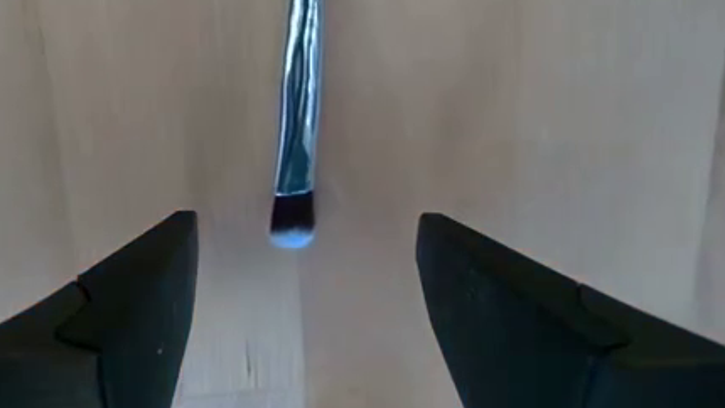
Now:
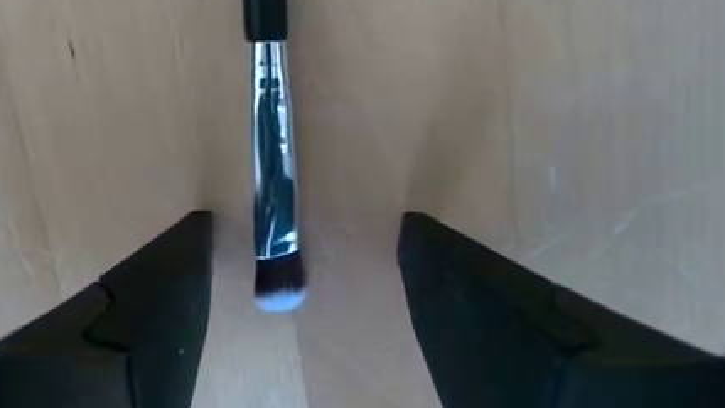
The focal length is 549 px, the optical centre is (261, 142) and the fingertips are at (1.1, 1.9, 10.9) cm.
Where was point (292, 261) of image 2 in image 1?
[306, 202]
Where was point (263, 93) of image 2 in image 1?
[298, 33]
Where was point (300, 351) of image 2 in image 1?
[301, 289]
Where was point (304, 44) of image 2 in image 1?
[335, 2]
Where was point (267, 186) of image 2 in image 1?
[291, 124]
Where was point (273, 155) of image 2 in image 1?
[301, 95]
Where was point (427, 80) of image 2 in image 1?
[441, 46]
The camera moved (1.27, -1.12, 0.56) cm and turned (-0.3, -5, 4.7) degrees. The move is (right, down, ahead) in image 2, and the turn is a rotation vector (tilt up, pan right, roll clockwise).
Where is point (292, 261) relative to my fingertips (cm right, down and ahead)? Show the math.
Match in image 1: (306, 202)
Lens distortion: small
Corrected for the turn = (306, 202) rotated by (0.3, 5, -4.7) degrees = (359, 194)
Disparity in x = 359 − 292 = 67 px
Pixels from centre = 359 − 261 = 98 px
Depth = (focal length × move right − pixels from centre × move ahead) / disparity = (549 × 1.27 − 98 × 0.56) / 67 = (697.23 − 54.88) / 67 = 642.35 / 67 = 9.6 cm
Right of the camera = (x − centre x) × depth / focal length = (292 − 261) × 9.6 / 549 = 0.5 cm
Down from the camera = (y − centre y) × depth / focal length = (261 − 142) × 9.6 / 549 = 2.1 cm
From the fingertips = (right, down, depth) − fingertips = (0.5, 2.1, 9.6) − (1.1, 1.9, 10.9) = (-0.6, 0.2, -1.3) cm
Between the fingers? yes
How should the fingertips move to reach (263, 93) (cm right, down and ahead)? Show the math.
Match in image 1: (298, 33)
Lens distortion: small
Corrected for the turn = (298, 33) rotated by (0.3, 5, -4.7) degrees = (337, 24)
Disparity in x = 337 − 263 = 74 px
Pixels from centre = 337 − 261 = 76 px
Depth = (focal length × move right − pixels from centre × move ahead) / disparity = (549 × 1.27 − 76 × 0.56) / 74 = (697.23 − 42.56) / 74 = 654.67 / 74 = 8.8 cm
Right of the camera = (x − centre x) × depth / focal length = (263 − 261) × 8.8 / 549 = 0.0 cm
Down from the camera = (y − centre y) × depth / focal length = (93 − 142) × 8.8 / 549 = -0.8 cm
From the fingertips = (right, down, depth) − fingertips = (0.0, -0.8, 8.8) − (1.1, 1.9, 10.9) = (-1.1, -2.7, -2.1) cm
Between the fingers? no
